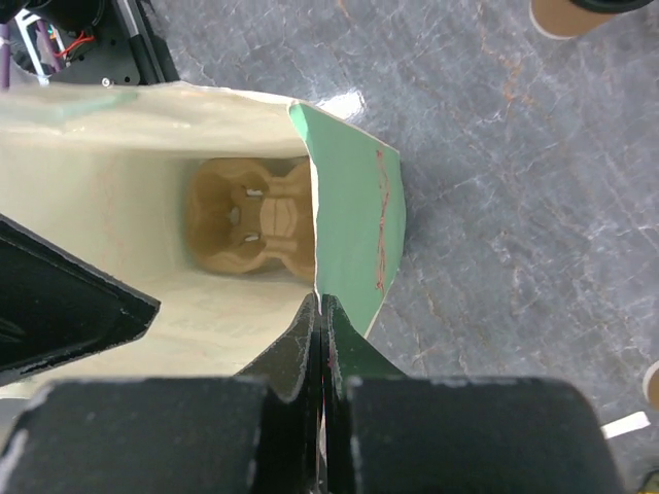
**Question:** Could you estimate how far pixel (532, 127) is from the camera (inches)? Tell me briefly.
**Answer:** I'd estimate 14.7 inches.

**Question:** Could you estimate how far pixel (467, 356) is from the camera (inches)? Tell me briefly.
**Answer:** I'd estimate 16.1 inches.

**Question:** Could you estimate how far pixel (32, 411) is from the camera (inches)? Tell me briefly.
**Answer:** I'd estimate 1.3 inches.

